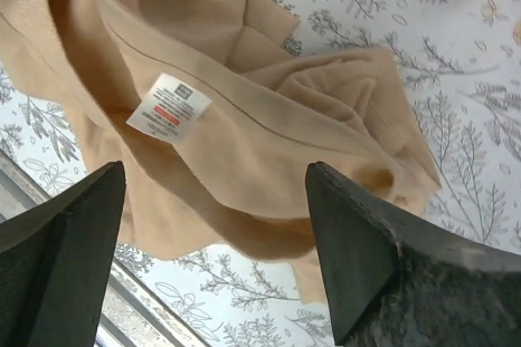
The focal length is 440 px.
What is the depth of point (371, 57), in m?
0.297
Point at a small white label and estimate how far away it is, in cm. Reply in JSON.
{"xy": [172, 105], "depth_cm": 18.9}
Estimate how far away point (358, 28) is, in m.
0.313
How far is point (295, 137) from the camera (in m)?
0.179
